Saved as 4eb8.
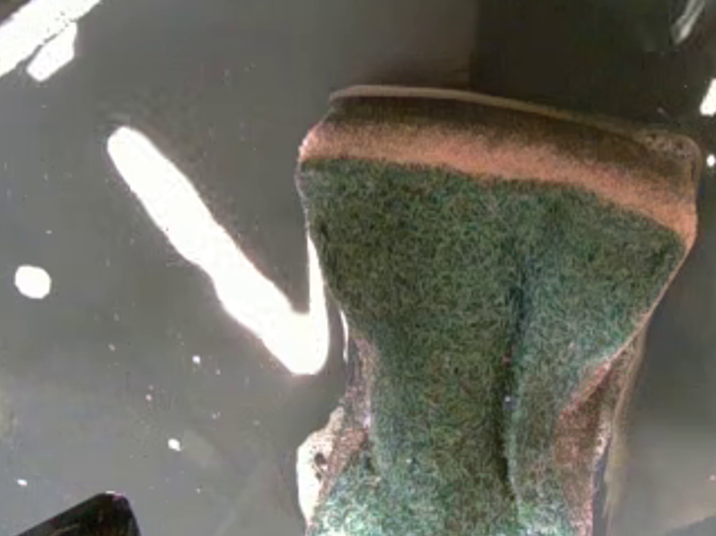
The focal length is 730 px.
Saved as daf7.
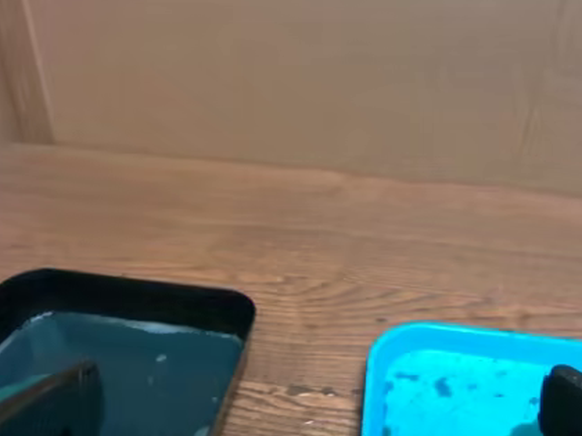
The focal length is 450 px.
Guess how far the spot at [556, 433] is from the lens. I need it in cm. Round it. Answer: roughly 8 centimetres
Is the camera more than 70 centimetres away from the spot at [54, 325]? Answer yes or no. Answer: no
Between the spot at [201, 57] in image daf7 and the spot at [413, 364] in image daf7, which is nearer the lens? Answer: the spot at [413, 364] in image daf7
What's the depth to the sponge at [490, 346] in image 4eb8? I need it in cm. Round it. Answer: roughly 9 centimetres
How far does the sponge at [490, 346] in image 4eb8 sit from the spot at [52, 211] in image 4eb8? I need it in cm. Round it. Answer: roughly 8 centimetres
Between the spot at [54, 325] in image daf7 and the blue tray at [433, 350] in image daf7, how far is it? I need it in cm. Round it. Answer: roughly 28 centimetres
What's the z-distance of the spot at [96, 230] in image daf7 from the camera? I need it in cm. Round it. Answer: roughly 48 centimetres
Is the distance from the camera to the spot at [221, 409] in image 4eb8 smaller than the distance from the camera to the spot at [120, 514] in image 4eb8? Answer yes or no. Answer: no
